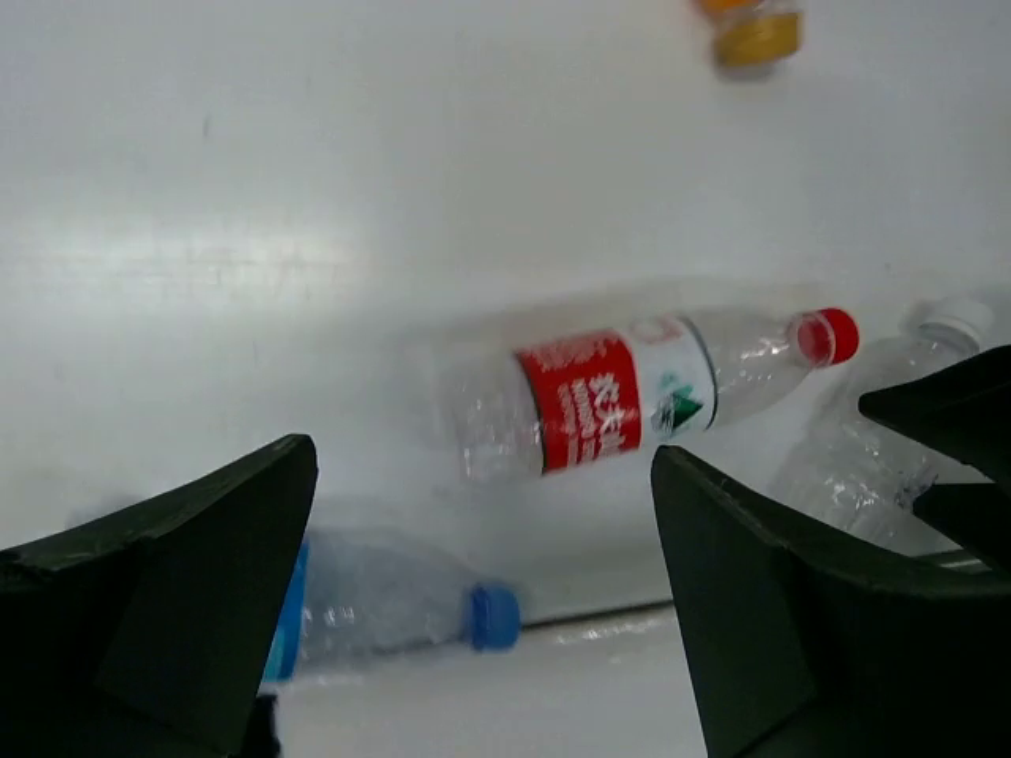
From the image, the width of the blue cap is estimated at 2.8 centimetres.
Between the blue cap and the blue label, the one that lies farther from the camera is the blue cap.
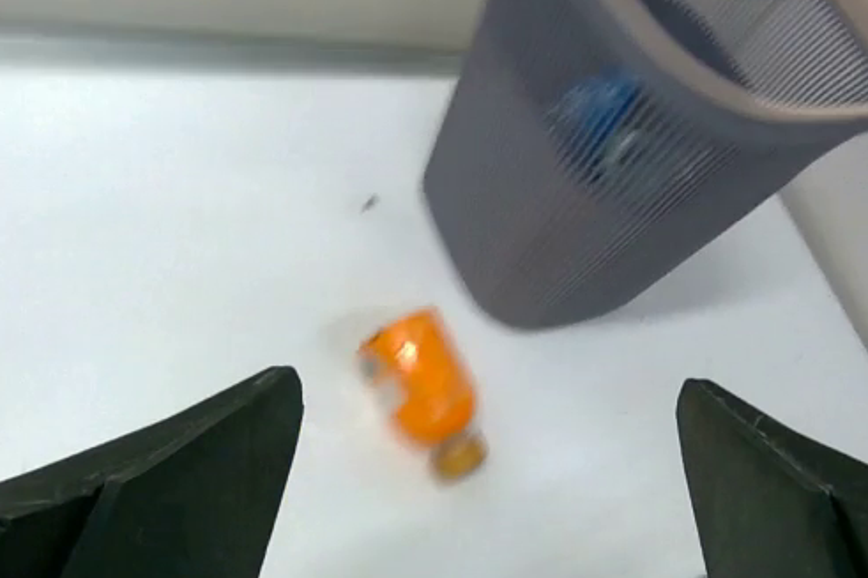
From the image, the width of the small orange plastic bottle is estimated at 6.1 centimetres.
